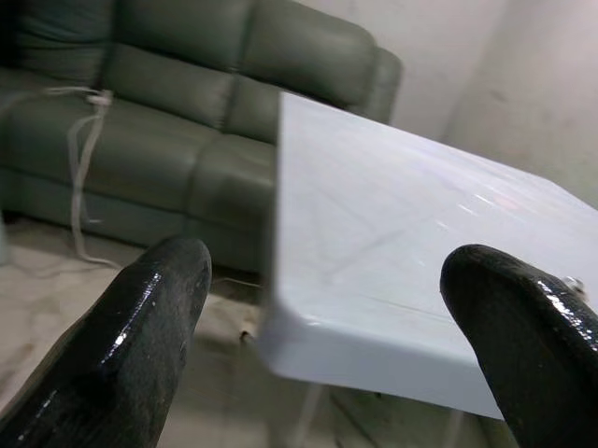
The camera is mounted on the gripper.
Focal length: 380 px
[request] At what distance from the camera does the spot at pixel (178, 313) appear (centimetres)? A rough figure will do. Don't use digits.
[reply] eight centimetres
[request] What distance is there between the spot at pixel (555, 364) and the spot at pixel (178, 313) (centimetres)? A rough figure will do. Don't use digits.
[reply] seven centimetres
[request] Looking at this photo, what's the depth of the spot at pixel (146, 372) (centimetres)? A rough figure will do. Don't use digits.
[reply] six centimetres
[request] The spot at pixel (87, 324) or the spot at pixel (42, 314): which one is farther away from the camera?
[reply] the spot at pixel (42, 314)
[request] whats closer to the camera the spot at pixel (355, 313) or the spot at pixel (186, 296)
[reply] the spot at pixel (186, 296)
